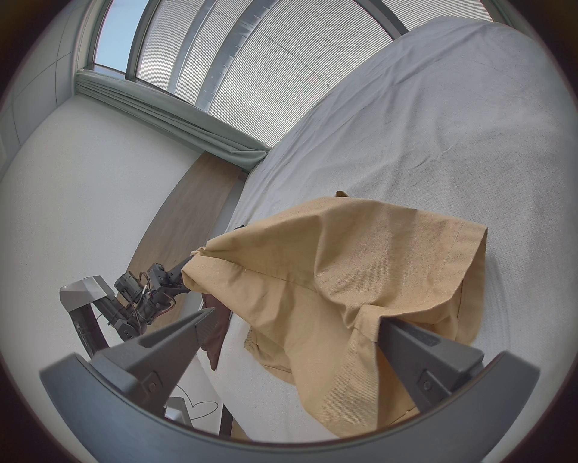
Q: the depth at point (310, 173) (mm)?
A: 408 mm
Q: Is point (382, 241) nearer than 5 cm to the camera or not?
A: no
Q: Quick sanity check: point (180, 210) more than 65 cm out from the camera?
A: yes
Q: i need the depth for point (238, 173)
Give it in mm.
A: 1351 mm
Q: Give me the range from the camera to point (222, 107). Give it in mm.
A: 945 mm
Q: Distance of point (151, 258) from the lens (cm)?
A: 74.3 cm
